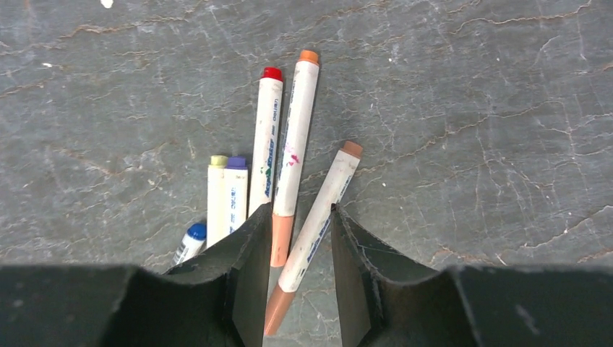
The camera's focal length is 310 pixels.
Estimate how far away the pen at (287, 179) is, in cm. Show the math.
Actual size ~ 12.3 cm
Edge pixels: (273, 266), (310, 51)
Size in pixels = sqrt((310 - 273)**2 + (266 - 51)**2) = 218 px
Depth = focal length * actual size / size in pixels = 310 * 12.3 / 218 = 17.5 cm
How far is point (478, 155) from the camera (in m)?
0.175
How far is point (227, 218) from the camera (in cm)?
17.8
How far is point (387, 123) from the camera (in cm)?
17.8
